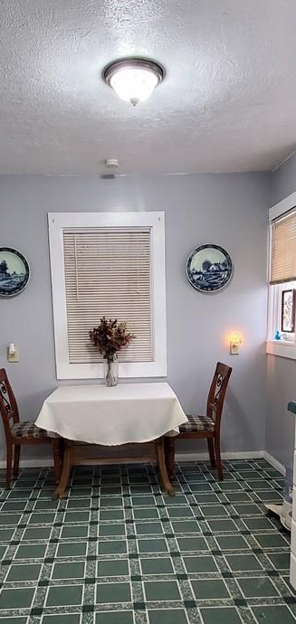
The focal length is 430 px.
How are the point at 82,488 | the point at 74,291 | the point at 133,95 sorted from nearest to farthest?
the point at 133,95, the point at 82,488, the point at 74,291

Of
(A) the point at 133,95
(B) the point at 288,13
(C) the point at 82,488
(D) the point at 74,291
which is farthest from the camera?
(D) the point at 74,291

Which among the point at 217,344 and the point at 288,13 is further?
the point at 217,344

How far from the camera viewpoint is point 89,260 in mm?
3982

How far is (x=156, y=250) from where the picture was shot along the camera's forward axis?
399 centimetres

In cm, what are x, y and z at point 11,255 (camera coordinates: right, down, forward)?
(-120, -45, 390)

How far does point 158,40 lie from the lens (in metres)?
2.20

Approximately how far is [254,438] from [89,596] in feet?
8.21

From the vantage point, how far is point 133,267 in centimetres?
401

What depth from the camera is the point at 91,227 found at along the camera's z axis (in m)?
3.98

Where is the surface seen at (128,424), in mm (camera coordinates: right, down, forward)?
(-145, 868, 3140)

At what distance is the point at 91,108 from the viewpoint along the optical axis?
9.28 ft

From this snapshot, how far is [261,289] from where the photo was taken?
4047 millimetres

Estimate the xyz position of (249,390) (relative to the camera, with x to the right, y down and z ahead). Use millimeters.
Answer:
(953, 768, 4004)

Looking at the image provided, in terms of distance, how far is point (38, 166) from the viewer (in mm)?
3790

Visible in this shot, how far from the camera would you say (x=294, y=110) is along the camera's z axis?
9.62 ft

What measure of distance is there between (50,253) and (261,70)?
7.11 ft

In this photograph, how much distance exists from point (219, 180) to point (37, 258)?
1737mm

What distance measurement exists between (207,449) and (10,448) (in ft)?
5.88

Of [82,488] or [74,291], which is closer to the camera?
[82,488]

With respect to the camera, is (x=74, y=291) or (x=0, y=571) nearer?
(x=0, y=571)

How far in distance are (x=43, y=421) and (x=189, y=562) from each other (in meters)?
1.47

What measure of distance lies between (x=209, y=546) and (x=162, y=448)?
39.4 inches
